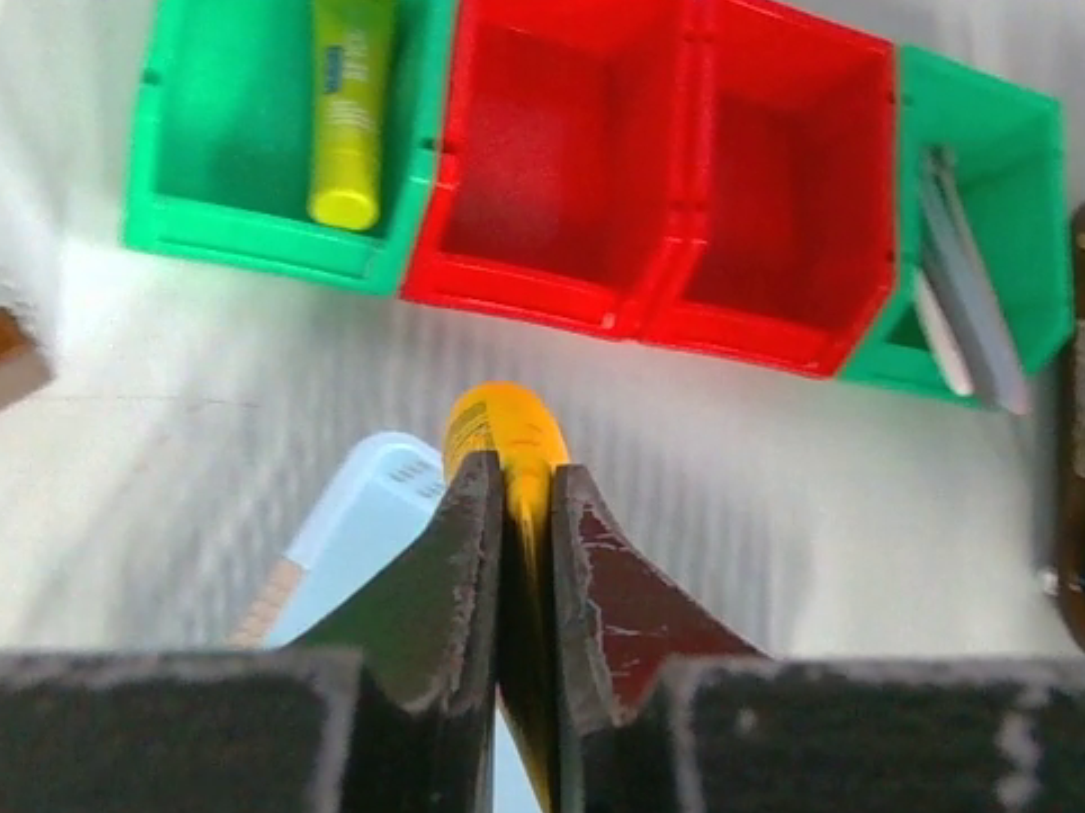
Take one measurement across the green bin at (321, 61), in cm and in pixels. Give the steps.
Real size: about 12.1 cm
Edges: (153, 30), (447, 85)
Apparent size = sqrt((447 - 153)^2 + (85 - 30)^2) = 299 px
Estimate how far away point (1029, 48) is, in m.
0.684
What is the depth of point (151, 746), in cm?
3.3
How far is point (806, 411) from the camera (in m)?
0.557
